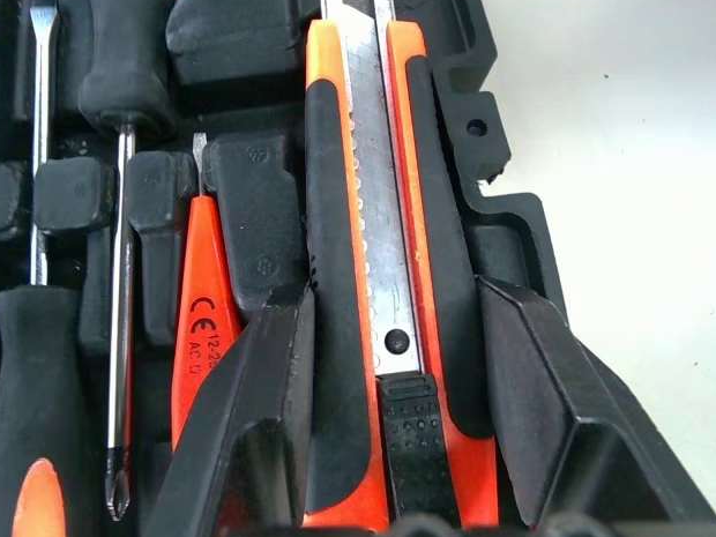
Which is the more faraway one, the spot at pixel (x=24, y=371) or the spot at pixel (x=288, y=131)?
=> spot at pixel (x=288, y=131)
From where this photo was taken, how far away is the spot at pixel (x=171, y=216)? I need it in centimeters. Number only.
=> 10.3
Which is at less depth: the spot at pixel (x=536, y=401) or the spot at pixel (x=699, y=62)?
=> spot at pixel (x=536, y=401)
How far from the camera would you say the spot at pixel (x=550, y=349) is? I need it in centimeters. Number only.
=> 7.2
